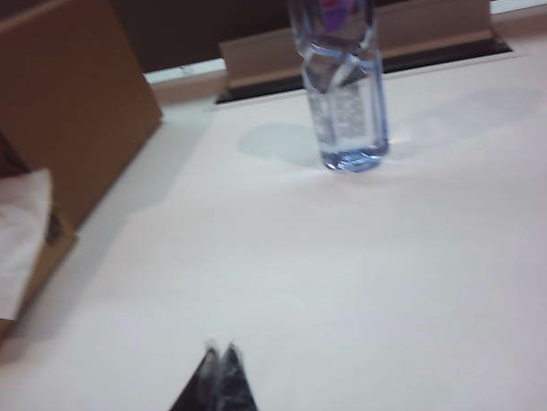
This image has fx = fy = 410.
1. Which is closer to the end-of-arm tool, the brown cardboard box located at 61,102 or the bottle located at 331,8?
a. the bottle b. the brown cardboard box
a
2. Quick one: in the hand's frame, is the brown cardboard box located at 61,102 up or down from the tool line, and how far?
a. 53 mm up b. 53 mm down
b
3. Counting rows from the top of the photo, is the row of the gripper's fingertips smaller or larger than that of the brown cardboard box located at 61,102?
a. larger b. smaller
a
